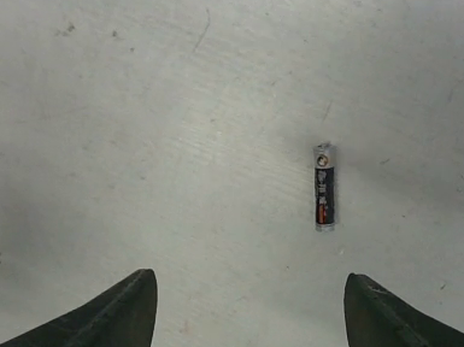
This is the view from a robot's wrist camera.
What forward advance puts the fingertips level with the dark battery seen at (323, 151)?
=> 3.4 inches
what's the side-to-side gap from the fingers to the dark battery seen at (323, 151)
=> right: 1.3 inches
